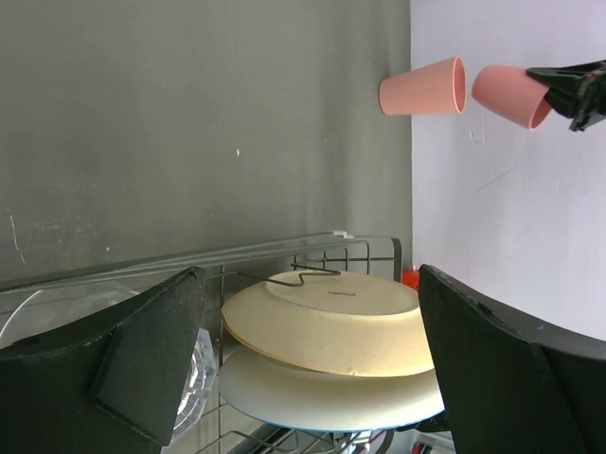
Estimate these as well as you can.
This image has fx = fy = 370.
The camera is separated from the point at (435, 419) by 50.4cm.
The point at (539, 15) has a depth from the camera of 65.7cm.
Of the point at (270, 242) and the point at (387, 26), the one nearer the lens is the point at (270, 242).
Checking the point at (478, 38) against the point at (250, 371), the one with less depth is the point at (250, 371).
